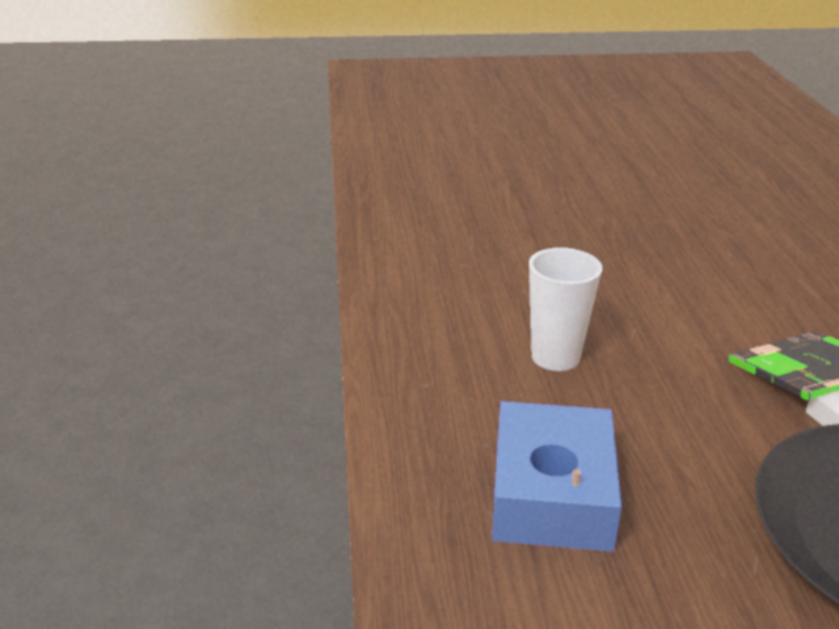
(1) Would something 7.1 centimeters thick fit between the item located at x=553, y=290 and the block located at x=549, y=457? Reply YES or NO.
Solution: YES
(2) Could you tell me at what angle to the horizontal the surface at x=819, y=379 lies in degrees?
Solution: 13
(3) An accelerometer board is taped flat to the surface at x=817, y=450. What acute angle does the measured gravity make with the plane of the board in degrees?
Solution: 61
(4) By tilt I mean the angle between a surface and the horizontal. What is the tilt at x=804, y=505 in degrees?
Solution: 1
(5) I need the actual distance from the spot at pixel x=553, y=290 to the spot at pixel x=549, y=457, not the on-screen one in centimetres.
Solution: 17.7
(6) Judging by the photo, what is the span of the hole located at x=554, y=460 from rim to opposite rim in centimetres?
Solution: 3.9
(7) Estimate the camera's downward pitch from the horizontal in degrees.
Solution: 32
